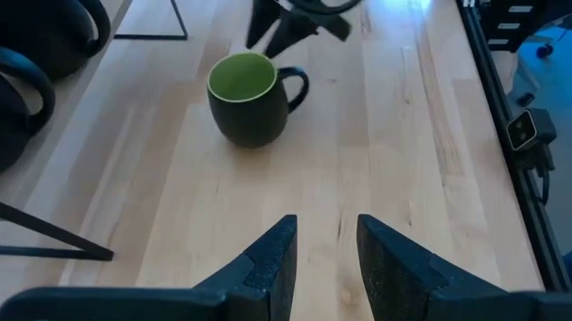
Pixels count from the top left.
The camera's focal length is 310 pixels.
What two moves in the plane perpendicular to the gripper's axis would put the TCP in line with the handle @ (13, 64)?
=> It's 21.2 centimeters left and 5.4 centimeters up.
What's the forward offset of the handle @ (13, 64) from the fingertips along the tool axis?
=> Looks like 13.0 centimeters.
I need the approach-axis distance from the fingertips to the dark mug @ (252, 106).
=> Something like 25.8 centimeters.
